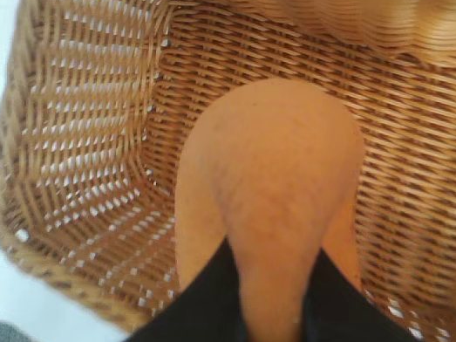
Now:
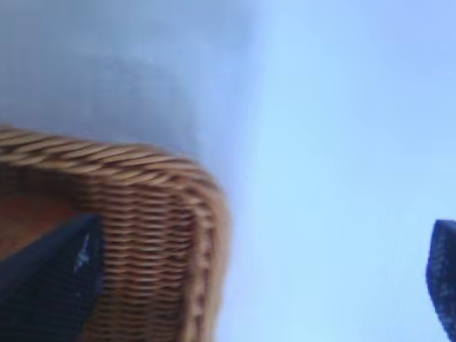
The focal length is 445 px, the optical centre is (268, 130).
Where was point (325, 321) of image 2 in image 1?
out of view
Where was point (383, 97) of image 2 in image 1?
out of view
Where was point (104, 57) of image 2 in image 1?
out of view
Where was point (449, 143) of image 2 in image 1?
out of view
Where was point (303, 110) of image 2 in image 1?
out of view
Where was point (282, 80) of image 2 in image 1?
out of view
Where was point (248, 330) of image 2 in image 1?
out of view
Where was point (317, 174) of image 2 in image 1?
out of view
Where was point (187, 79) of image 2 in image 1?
out of view
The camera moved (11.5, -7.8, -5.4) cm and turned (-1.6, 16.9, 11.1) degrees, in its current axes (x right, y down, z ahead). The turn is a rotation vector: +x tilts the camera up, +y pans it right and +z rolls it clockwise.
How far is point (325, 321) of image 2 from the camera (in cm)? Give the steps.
In image 1: out of view, so can't triangulate
Depth by eye ~ 30.4 cm
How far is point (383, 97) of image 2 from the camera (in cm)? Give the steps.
In image 1: out of view, so can't triangulate
Depth by eye ~ 28.6 cm
